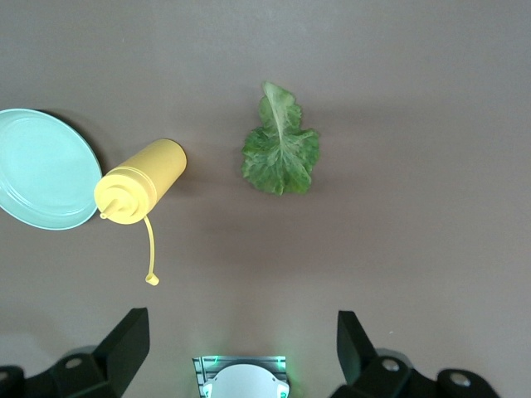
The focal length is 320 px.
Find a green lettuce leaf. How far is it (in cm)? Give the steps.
Position in the image: (280, 152)
Edge pixels: (268, 192), (296, 104)
Apparent size = √((296 − 268)² + (192 − 104)²) = 92 px
True size ≈ 14.3 cm
Depth = focal length × true size ÷ apparent size = 320 × 14.3 ÷ 92 = 49.7 cm
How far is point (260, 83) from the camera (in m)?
0.46
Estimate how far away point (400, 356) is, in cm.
66.0
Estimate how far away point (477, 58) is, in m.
0.43
